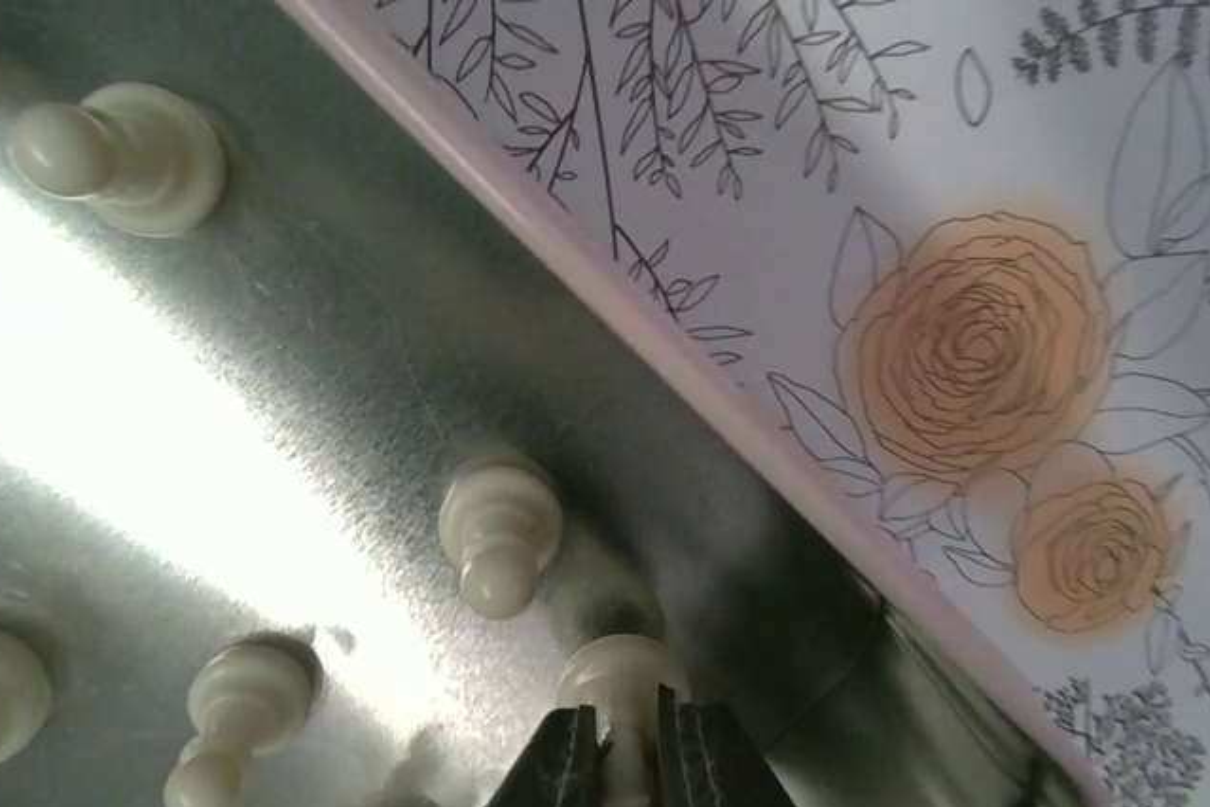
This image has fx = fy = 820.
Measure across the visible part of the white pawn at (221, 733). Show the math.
True size ≈ 2.2 cm
Edges: (165, 799), (287, 656)
Size in the image = √((287 - 165)² + (799 - 656)²) = 188 px
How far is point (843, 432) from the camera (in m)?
0.12
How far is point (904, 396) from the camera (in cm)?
11.8
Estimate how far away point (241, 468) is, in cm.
10.5
